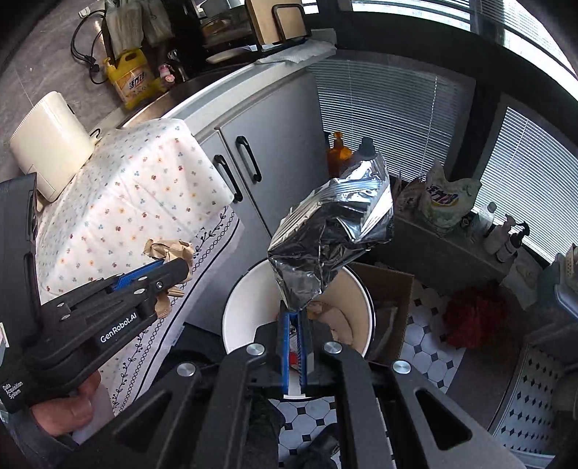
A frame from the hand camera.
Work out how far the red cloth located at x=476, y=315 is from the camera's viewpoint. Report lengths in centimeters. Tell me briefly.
About 60.4 cm from the camera.
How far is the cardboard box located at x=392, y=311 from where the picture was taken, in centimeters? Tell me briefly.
It's roughly 63.3 cm from the lens.
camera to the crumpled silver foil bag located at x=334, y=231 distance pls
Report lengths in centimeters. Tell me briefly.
The depth is 9.6 cm.
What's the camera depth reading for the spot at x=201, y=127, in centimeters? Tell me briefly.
31.4 cm or so.
